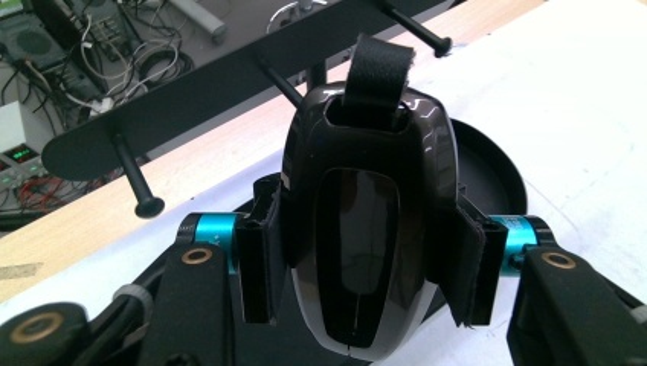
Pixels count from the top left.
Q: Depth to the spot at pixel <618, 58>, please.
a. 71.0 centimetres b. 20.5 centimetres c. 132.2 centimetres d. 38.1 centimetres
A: d
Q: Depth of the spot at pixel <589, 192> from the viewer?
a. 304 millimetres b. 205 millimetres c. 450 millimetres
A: a
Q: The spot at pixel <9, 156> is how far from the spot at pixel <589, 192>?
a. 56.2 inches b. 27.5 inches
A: a
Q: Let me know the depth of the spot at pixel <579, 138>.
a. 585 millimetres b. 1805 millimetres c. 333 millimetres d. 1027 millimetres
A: c
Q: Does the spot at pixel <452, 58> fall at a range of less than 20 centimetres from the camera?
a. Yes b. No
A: b
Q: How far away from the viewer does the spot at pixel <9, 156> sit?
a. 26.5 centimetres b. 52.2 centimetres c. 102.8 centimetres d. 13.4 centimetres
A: c
